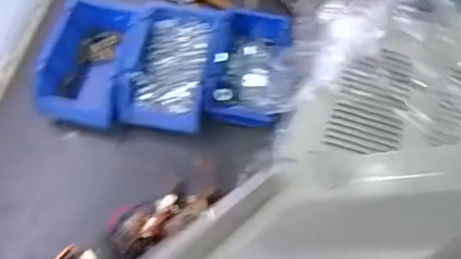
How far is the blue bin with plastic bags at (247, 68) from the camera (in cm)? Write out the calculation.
Opposite edges: (258, 11), (238, 125)
Real size ≈ 17.3 cm
Size in pixels = √((258 - 238)² + (125 - 11)²) = 116 px
Focal length ≈ 550 px
Depth = focal length · real size / size in pixels = 550 · 17.3 / 116 = 82.0 cm
